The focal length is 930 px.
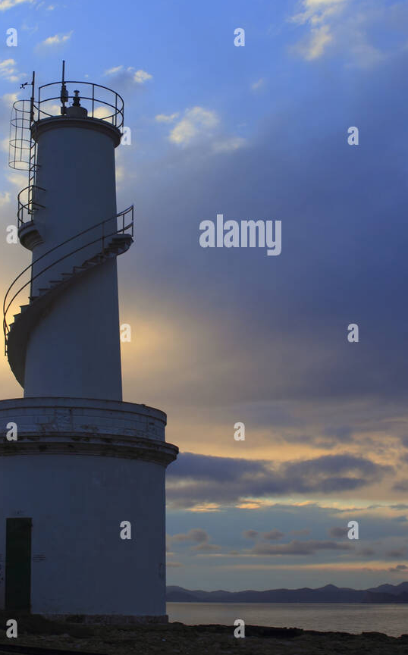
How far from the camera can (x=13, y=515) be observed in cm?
2508

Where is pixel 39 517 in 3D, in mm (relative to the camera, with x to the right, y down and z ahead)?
(-4328, 4977, 24902)

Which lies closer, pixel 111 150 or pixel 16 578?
pixel 16 578

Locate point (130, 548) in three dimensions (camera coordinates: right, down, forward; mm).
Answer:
(-2015, 6038, 25894)

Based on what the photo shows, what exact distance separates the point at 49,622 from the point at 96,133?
576 inches

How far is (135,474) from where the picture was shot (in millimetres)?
26225

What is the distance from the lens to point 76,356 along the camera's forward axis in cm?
2741

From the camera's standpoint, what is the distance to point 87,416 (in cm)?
2539

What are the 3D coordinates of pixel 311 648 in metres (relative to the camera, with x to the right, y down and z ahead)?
(2.34, 6.95, 20.48)

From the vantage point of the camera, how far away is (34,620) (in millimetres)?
21519

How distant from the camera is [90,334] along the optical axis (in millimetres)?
27687

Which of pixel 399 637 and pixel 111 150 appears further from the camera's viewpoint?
pixel 111 150

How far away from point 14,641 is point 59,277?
12.2 metres

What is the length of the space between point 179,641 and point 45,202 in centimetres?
1367

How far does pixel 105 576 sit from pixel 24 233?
1041 cm

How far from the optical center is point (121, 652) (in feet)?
57.4

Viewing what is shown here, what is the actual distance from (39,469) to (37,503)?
861 millimetres

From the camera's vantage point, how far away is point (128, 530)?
25834mm

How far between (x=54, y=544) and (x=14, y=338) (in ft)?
22.2

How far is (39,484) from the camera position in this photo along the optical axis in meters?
25.0
